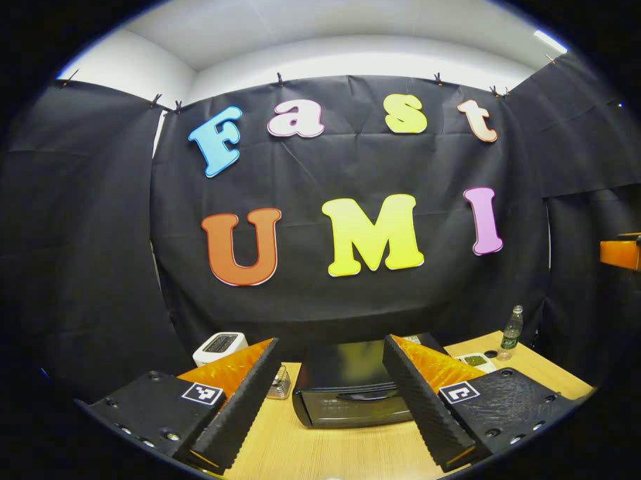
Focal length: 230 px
<question>Compare the shut electric oven near <348, 394> with the point at <339, 258>: which one is closer to the camera?</question>
<answer>The shut electric oven near <348, 394></answer>
<question>the depth at the point at <363, 400>, in mm? A rough figure will do.</question>
<answer>278 mm</answer>
<question>Work out how far the point at <339, 258> is from the shut electric oven near <348, 394>. Measure in mm. A rough figure will do.</question>
<answer>455 mm</answer>
